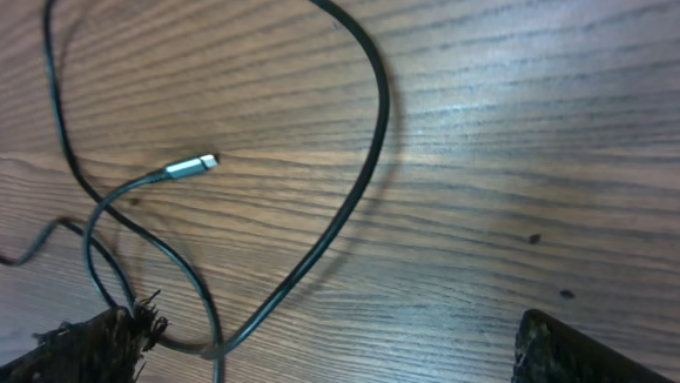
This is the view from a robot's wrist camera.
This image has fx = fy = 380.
What's the z-distance of the surface at [181, 54] from the camera in centimeters? Format: JSON -> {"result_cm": 21.9}
how far away is the surface at [312, 194] from the camera in this shot
(in centimeters) Format: JSON -> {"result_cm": 20.0}
Tell which is farther away: the surface at [83, 361] or the surface at [411, 158]. Format: JSON -> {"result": "surface at [411, 158]"}
